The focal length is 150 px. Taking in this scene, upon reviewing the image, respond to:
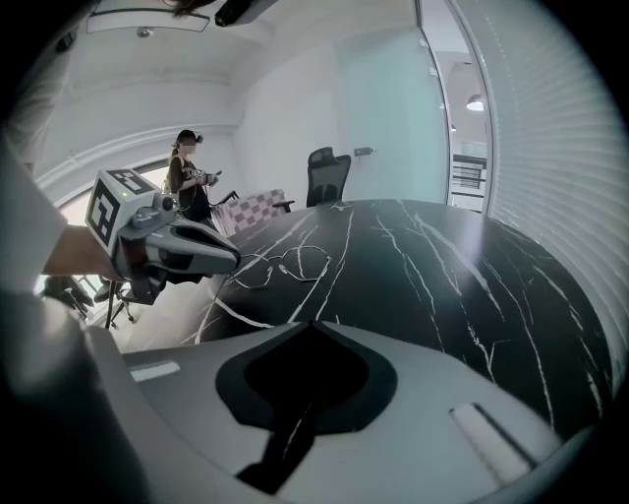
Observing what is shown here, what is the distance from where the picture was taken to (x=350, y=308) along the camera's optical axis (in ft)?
0.463

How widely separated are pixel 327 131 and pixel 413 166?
974 mm

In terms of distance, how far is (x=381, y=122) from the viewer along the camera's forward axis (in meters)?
1.079

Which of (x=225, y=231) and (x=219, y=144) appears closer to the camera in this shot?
(x=225, y=231)

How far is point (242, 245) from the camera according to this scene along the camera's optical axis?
0.347 meters

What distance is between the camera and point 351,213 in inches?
16.87

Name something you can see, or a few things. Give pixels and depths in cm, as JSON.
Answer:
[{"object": "red-and-white chequered seat", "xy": [257, 206], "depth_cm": 132.9}, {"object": "black office chair", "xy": [326, 172], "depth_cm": 134.0}, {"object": "round black marble worktop", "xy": [442, 267], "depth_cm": 16.0}]

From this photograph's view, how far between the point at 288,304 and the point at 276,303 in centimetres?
1.5

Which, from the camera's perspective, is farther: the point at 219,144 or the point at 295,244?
the point at 219,144

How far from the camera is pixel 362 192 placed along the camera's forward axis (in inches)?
60.30

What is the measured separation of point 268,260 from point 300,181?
1908mm

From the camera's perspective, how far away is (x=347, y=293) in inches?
6.29

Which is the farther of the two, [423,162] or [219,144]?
[219,144]

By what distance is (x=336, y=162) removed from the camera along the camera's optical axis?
4.037ft

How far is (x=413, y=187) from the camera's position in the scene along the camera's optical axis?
1.230m

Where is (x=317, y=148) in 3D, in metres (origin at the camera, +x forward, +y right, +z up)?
(1.551, 0.036, 1.193)

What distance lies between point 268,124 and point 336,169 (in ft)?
4.763

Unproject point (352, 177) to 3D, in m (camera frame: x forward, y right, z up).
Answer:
(1.512, 0.411, 0.789)
